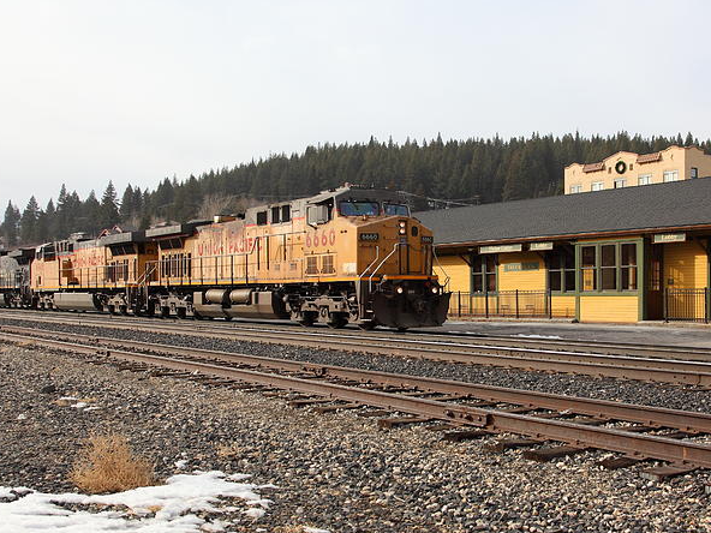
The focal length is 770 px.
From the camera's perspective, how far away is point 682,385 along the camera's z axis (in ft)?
33.0

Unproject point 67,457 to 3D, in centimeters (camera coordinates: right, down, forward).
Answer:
(-248, 166, 676)

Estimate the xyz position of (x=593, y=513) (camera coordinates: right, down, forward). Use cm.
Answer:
(155, 160, 484)

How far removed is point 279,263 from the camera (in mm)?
22236

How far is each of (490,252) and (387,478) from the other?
2457cm

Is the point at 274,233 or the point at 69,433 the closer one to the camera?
the point at 69,433

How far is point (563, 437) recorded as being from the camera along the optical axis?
674 centimetres

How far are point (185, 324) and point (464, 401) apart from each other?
1669cm

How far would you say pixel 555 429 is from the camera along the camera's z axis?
6847 mm

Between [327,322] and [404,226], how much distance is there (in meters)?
4.02

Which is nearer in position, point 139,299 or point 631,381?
point 631,381

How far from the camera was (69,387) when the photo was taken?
11318 mm

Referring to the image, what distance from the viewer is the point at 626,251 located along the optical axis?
25928 mm

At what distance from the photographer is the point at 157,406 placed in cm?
947

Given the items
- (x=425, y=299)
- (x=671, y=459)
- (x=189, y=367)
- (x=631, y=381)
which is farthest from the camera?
(x=425, y=299)

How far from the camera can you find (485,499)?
5257 mm

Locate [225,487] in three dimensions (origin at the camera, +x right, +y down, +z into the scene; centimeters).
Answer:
(-96, 163, 567)

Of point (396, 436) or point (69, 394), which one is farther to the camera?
point (69, 394)

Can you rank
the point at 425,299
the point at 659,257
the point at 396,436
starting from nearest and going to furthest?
the point at 396,436, the point at 425,299, the point at 659,257

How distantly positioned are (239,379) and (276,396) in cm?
165

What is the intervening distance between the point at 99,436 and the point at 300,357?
7088mm

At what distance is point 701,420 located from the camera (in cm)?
703

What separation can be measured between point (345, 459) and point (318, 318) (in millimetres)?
15422
